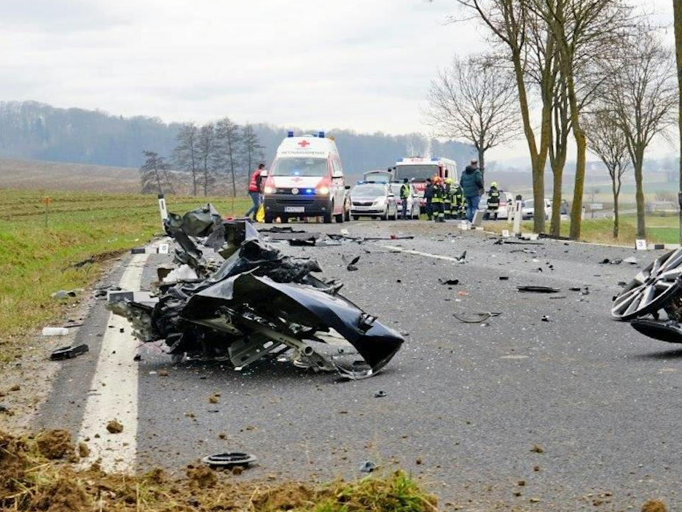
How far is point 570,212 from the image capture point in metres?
31.9

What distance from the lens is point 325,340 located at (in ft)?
22.1

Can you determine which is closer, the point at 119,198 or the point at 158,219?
the point at 158,219

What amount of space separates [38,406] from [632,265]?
33.8 feet

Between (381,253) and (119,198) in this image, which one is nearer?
(381,253)

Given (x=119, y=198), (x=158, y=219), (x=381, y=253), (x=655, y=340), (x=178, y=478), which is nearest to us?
(x=178, y=478)

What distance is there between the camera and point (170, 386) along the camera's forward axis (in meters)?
5.95

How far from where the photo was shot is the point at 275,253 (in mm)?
7061

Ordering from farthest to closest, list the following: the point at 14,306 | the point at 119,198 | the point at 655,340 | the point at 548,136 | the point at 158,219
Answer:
1. the point at 119,198
2. the point at 158,219
3. the point at 548,136
4. the point at 14,306
5. the point at 655,340

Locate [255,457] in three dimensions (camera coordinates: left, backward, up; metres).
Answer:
(0.36, -4.30, -0.84)

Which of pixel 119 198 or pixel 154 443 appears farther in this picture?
pixel 119 198

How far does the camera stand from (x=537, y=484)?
3849mm

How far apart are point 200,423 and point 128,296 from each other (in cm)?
211

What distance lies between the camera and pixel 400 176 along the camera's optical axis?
150ft

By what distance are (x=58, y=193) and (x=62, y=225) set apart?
4797 cm

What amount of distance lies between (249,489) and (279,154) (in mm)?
28686

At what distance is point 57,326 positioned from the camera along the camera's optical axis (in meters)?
8.85

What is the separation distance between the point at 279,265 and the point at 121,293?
1088mm

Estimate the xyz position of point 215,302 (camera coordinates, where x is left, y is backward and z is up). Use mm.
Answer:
(783, -6420, -288)

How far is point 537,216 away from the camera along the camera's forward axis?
3081 centimetres

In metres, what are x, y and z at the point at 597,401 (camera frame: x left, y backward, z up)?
(-1.28, -5.27, -0.73)

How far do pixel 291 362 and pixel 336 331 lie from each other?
561mm

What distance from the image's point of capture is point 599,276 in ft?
40.7
